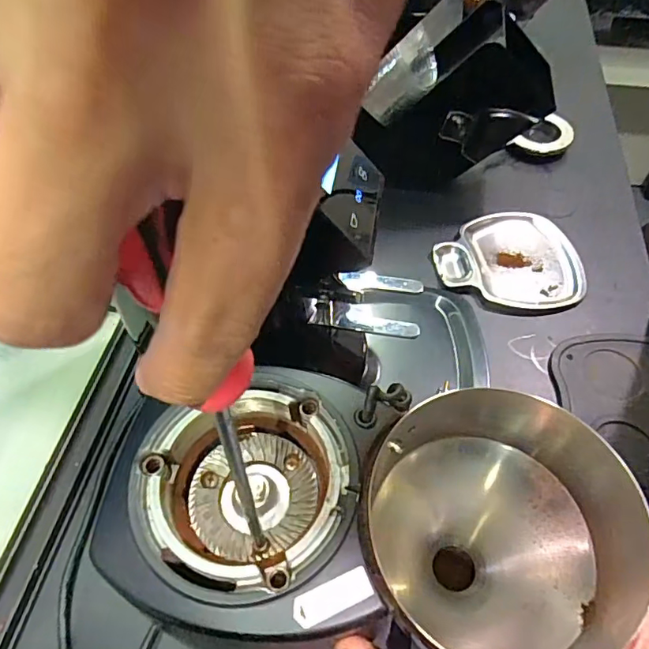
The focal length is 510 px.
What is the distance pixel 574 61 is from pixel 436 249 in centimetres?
122.3

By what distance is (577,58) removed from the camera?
1487 mm

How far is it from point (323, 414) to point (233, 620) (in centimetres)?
9.3

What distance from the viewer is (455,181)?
2.461ft

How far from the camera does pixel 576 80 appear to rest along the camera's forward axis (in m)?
1.586

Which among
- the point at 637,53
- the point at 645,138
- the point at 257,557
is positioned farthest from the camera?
the point at 645,138

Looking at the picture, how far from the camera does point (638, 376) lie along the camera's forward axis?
564 mm

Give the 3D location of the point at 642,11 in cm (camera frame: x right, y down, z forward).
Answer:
(72.7, -71.6, 116.2)

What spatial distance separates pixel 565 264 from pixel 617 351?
0.135 meters

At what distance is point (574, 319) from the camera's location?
0.611 metres

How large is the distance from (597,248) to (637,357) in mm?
171

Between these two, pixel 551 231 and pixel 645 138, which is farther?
pixel 645 138

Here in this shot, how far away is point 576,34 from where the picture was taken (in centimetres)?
140.3

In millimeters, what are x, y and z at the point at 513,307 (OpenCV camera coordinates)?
(232, -21, 622)

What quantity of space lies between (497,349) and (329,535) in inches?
17.14

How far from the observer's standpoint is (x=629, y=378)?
0.564m

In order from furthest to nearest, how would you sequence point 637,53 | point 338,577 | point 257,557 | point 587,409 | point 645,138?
point 645,138 → point 637,53 → point 587,409 → point 257,557 → point 338,577

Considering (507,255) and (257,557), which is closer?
(257,557)

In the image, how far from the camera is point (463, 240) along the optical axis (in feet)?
2.230

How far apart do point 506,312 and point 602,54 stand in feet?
3.984

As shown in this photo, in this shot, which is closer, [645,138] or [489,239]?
[489,239]

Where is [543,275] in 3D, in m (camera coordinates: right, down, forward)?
(0.280, -0.062, 0.649)

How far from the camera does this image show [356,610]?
0.676 ft
